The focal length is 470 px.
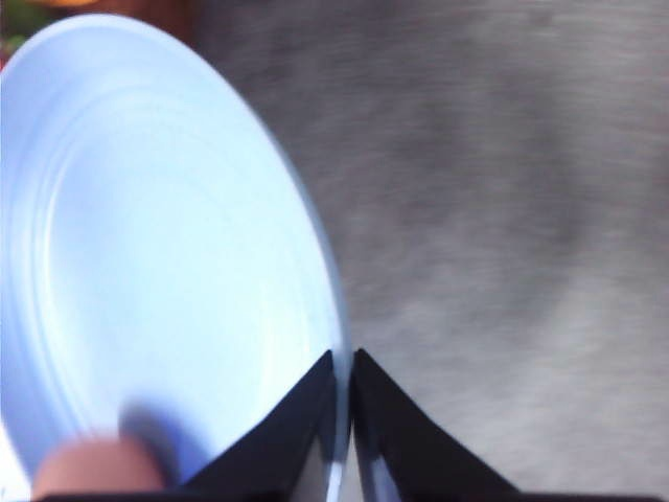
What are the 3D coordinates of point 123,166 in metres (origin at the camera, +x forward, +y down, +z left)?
(0.171, -0.030, 0.079)

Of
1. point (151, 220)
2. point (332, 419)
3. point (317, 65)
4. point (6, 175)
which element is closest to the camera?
point (332, 419)

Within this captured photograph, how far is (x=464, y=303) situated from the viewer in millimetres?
191

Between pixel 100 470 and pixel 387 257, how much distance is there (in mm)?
138

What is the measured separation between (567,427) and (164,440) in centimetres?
14.8

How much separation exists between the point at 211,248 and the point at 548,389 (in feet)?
0.431

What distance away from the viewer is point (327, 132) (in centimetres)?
22.2

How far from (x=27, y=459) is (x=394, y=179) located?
0.615 feet

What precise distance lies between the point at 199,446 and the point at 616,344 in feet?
0.489

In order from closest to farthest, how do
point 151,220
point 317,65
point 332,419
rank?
point 332,419
point 151,220
point 317,65

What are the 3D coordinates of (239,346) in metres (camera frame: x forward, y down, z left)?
(0.154, 0.032, 0.034)

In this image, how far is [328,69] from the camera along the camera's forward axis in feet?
0.722

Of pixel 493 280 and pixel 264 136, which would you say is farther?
pixel 493 280

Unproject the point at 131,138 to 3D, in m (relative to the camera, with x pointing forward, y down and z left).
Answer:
(0.164, -0.038, 0.073)

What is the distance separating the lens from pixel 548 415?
0.176 m

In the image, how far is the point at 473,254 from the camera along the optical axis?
7.40 inches

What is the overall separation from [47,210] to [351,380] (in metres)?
0.161

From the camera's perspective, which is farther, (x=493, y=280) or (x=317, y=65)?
(x=317, y=65)

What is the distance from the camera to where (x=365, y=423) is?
9.1 cm

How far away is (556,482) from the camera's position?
0.578 feet

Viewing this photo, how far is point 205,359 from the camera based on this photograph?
164mm

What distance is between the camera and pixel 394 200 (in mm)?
205

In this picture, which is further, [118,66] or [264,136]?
[118,66]
